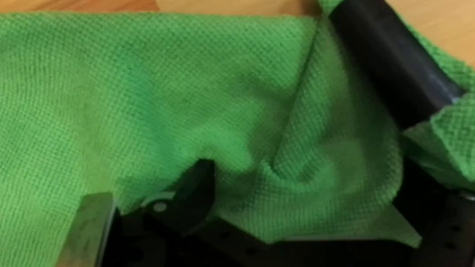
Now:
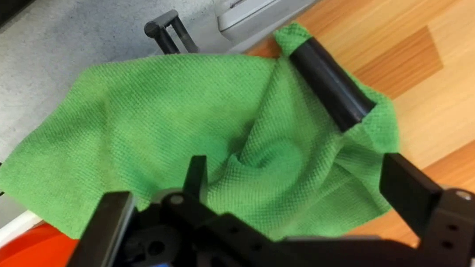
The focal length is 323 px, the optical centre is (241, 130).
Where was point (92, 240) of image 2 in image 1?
on the gripper
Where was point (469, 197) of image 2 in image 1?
on the gripper
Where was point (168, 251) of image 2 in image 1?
on the gripper
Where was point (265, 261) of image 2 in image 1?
on the gripper
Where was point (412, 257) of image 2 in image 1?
on the gripper
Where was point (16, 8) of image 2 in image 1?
out of view
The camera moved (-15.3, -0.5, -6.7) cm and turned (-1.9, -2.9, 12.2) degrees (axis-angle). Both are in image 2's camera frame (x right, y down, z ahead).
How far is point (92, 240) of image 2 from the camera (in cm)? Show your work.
Match in image 1: it moves with the camera, so can't triangulate
Estimated depth ≈ 9.3 cm
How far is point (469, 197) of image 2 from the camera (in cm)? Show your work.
Match in image 1: it moves with the camera, so can't triangulate
Estimated depth ≈ 11.5 cm
